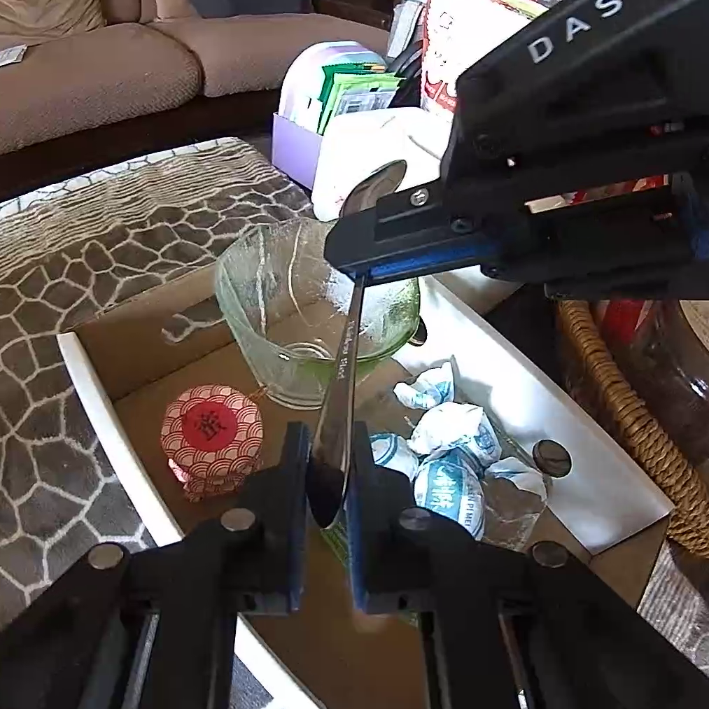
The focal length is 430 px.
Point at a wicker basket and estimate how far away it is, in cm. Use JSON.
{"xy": [601, 389], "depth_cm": 19.1}
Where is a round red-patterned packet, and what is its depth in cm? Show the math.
Location: (212, 430)
Endpoints: (198, 386), (228, 492)
Span in pixels = √((228 − 198)² + (492 − 386)²) = 110 px
Actual span ≈ 4.8 cm
Depth = focal length × actual span / span in pixels = 430 × 4.8 / 110 = 18.8 cm
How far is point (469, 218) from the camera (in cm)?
9.9
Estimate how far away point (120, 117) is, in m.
0.713
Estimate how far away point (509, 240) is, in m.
0.109
